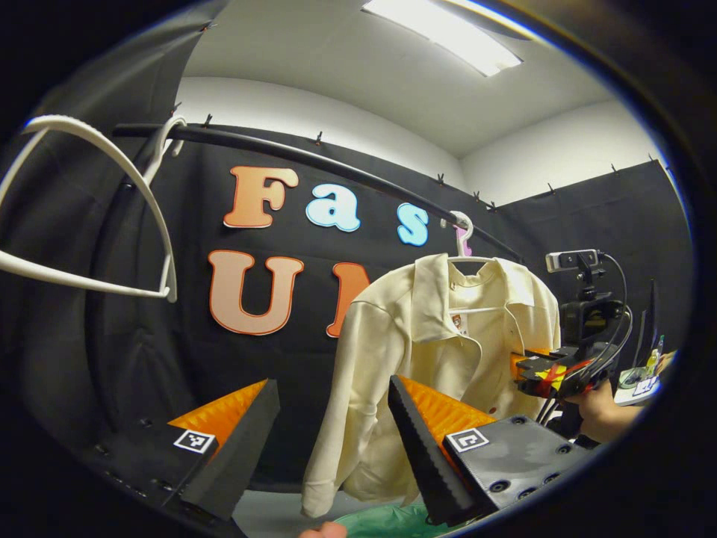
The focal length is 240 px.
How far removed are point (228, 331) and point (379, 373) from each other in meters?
0.584

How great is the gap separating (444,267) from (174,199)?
91.4 cm

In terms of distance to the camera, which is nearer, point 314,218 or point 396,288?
point 396,288

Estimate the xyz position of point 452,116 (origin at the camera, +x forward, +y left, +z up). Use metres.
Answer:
(2.019, -1.115, 1.925)

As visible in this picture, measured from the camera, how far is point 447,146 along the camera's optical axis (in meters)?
2.476

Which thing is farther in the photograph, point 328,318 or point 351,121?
point 351,121

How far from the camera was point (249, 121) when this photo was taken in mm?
1229

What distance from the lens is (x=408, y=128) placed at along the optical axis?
89.10 inches

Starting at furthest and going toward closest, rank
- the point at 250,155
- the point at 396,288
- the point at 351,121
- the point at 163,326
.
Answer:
the point at 351,121
the point at 250,155
the point at 163,326
the point at 396,288

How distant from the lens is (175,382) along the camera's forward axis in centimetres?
56.3

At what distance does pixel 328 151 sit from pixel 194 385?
1283 millimetres

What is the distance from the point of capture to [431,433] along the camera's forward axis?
7.7 centimetres

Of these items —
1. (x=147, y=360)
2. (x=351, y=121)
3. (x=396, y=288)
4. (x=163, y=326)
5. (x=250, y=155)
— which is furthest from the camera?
(x=351, y=121)

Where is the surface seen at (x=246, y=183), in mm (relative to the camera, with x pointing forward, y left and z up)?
(801, 425, 382)

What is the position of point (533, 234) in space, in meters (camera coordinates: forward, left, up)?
(1.153, -1.074, 0.239)

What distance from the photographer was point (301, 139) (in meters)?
0.994

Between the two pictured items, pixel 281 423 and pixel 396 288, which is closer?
pixel 396 288

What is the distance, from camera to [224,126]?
81.6 centimetres

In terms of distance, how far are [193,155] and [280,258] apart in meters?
0.650

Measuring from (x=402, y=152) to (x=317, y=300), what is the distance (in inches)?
76.72

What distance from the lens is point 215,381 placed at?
0.620 meters

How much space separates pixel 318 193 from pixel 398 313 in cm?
75.5

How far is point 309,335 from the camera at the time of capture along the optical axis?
76.9 cm
